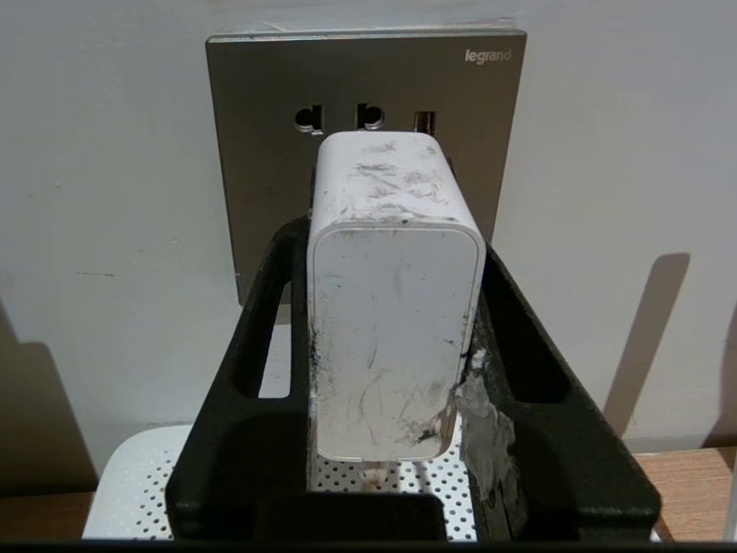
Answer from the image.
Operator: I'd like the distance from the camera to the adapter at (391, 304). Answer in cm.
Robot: 9.5
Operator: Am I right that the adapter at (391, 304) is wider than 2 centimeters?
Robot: Yes
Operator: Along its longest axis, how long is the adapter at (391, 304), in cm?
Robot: 7.1
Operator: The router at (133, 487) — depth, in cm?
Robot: 20.8
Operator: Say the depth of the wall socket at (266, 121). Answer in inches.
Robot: 6.2
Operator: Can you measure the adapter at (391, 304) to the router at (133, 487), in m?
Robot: 0.165
